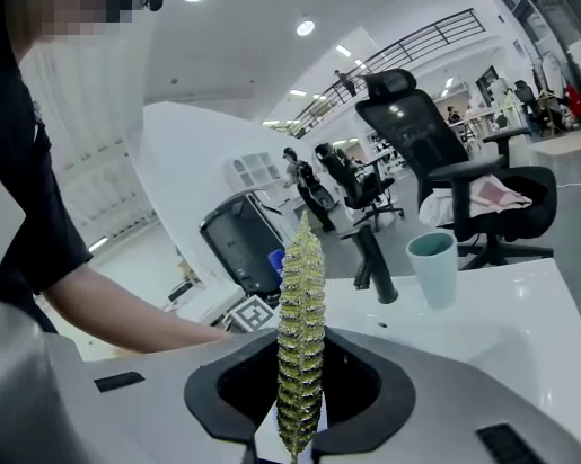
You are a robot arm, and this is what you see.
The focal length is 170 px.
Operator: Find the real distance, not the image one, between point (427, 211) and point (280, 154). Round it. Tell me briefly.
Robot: Between point (427, 211) and point (280, 154), the distance is 3.6 m.
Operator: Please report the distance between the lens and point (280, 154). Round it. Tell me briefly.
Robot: The picture puts point (280, 154) at a depth of 3.7 m.
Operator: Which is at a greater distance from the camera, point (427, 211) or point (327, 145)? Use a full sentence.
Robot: Comparing point (327, 145) and point (427, 211), the more distant object is point (327, 145).
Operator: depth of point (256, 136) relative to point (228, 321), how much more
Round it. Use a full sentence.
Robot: The depth offset of point (256, 136) relative to point (228, 321) is 3.2 m.
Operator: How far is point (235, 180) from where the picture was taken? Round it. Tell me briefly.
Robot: Along the camera's viewing axis, point (235, 180) is 2.8 m out.
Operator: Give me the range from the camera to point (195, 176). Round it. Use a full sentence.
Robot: From the look of it, point (195, 176) is 2.4 m from the camera.
